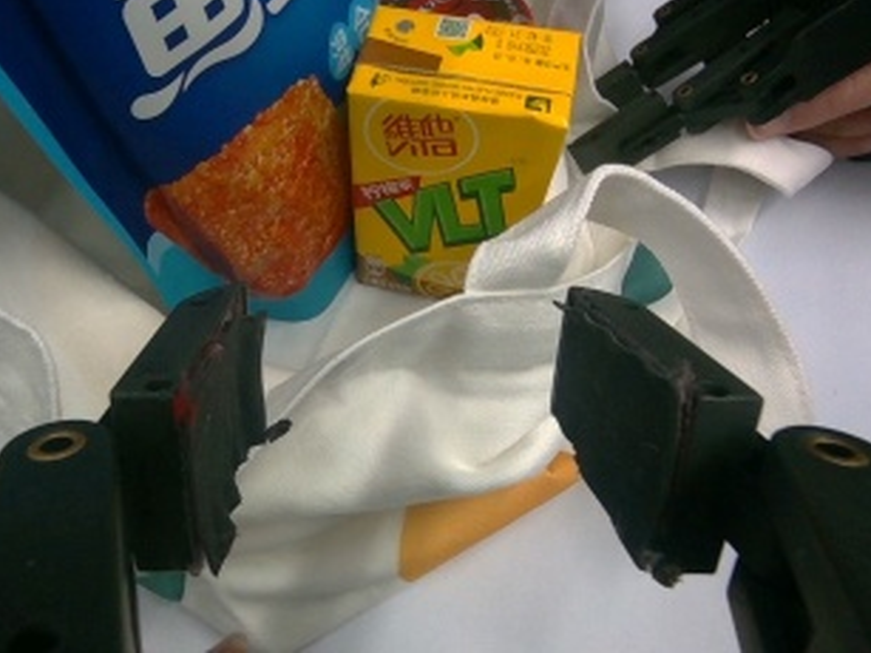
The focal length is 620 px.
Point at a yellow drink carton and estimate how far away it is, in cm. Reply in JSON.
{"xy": [463, 80], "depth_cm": 17.4}
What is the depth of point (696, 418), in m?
0.072
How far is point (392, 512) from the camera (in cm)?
19.5
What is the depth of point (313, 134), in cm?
19.7
